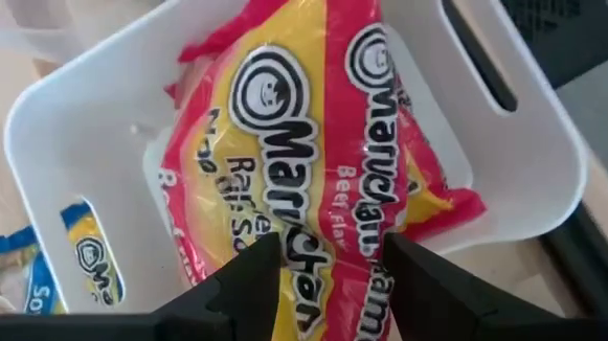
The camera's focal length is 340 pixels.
Can you tell me the distance from the gripper's fingers to the white bin at x=74, y=144 in cm? Just the number.
15.1
What's the sideways correction so the jaws line up with the packet at x=284, y=165 in cm?
1.5 to the left
What do the fingertips have to move, sideways, up/down and forward/back, to reach the round logo at x=270, y=87 in cm?
1.9 to the left, 4.9 up, 0.9 forward
Vertically, in the gripper's view, how far is the packet at x=284, y=165 from the jaws' center line in cm?
2.7 up
